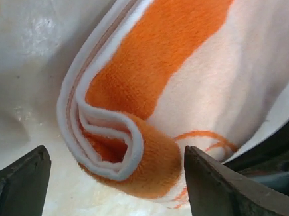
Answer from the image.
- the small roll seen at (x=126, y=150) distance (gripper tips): 0.012 meters
